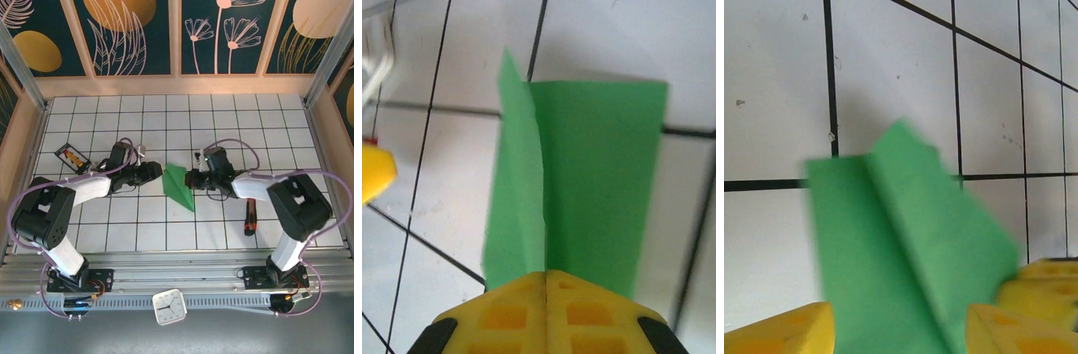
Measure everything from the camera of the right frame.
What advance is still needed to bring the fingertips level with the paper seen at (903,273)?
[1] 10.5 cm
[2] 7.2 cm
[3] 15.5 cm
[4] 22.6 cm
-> 2
